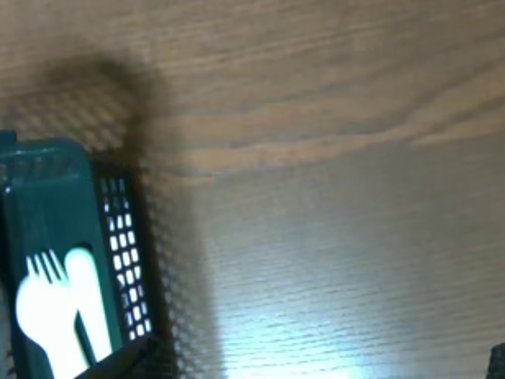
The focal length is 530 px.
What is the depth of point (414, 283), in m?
0.371
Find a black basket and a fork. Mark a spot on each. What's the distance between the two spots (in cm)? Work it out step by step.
Black basket: at (4, 199), depth ≈ 38.6 cm
Fork: at (46, 310), depth ≈ 38.1 cm
Difference across the image ≈ 8.7 cm
Depth difference = 38.6 − 38.1 = 0.5 cm
Straight-line distance = √(difference across the image² + depth difference²) = √(8.7² + 0.5²) = 8.7 cm
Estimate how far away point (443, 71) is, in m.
0.365
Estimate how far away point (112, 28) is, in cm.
38.5
